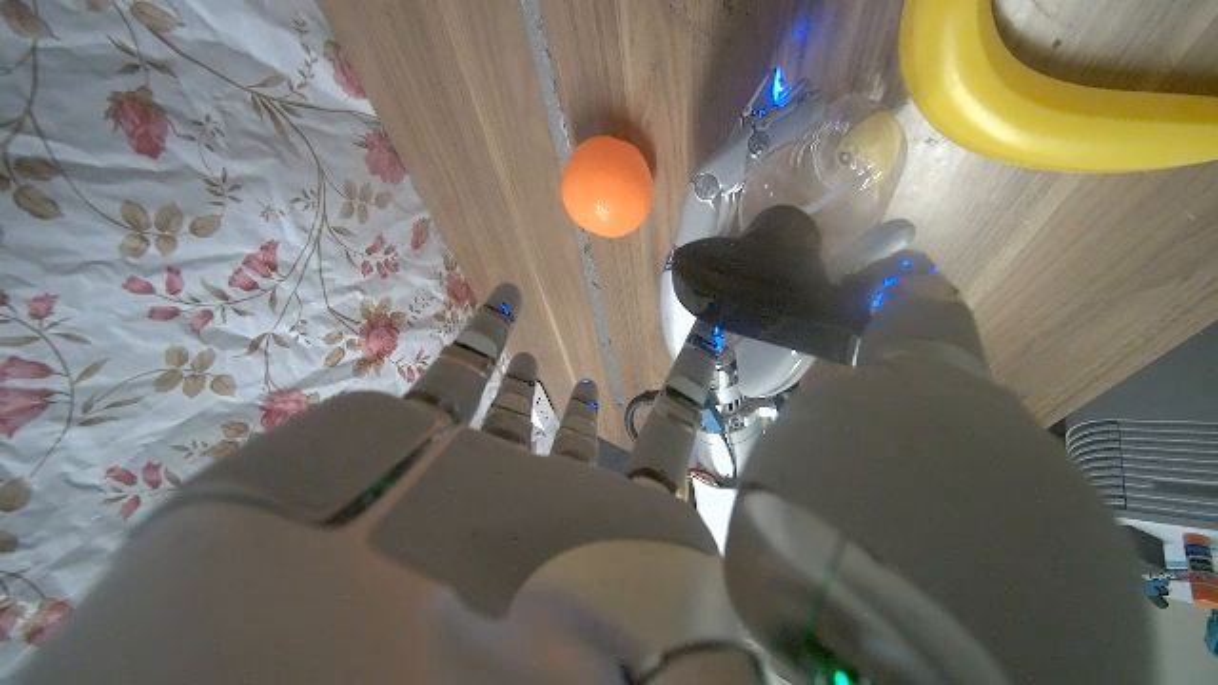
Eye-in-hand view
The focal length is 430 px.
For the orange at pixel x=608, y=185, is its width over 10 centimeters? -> No.
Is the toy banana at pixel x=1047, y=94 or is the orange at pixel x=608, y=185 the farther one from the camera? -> orange
